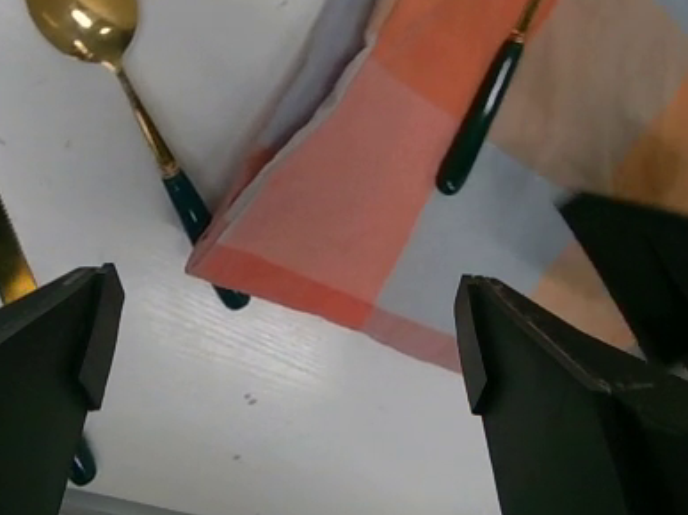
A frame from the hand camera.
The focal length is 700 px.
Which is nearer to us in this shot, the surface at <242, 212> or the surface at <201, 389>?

surface at <242, 212>

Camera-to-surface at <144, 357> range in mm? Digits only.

351

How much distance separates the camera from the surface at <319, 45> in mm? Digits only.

300

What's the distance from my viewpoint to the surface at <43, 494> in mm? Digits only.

118

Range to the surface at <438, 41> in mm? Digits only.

320

